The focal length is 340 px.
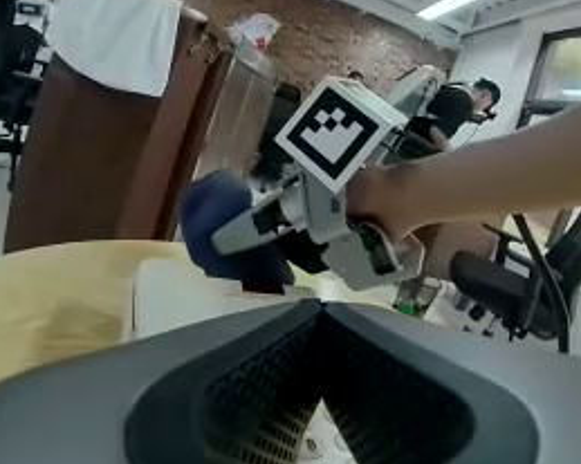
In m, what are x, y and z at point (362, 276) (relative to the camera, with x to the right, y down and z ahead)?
(0.056, 0.036, 0.268)

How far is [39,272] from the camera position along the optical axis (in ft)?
0.977

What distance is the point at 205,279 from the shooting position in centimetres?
27.0

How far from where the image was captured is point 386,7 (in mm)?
3563

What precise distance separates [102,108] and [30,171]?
1.002ft

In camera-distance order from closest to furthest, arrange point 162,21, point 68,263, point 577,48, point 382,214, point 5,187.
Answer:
point 382,214
point 68,263
point 162,21
point 5,187
point 577,48

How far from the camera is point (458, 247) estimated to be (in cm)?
196.1

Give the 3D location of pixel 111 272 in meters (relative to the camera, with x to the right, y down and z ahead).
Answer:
(-0.190, 0.049, 0.351)

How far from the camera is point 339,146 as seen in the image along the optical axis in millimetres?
228

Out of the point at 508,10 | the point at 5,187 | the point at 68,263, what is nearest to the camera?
the point at 68,263

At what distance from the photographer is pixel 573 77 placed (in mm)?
2320

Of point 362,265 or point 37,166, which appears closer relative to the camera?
point 362,265

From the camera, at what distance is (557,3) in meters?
2.053

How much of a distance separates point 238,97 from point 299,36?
3154 mm

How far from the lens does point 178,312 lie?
0.227m

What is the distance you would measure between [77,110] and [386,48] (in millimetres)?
4114

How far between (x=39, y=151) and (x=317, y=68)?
12.123 feet

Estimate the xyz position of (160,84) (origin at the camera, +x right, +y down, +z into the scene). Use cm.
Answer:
(-28.8, -30.7, 65.9)

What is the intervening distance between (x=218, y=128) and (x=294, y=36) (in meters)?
3.299

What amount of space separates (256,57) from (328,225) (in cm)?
111.3

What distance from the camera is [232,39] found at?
0.877 meters

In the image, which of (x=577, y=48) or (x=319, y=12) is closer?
(x=577, y=48)

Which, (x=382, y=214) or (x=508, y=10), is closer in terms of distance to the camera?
(x=382, y=214)
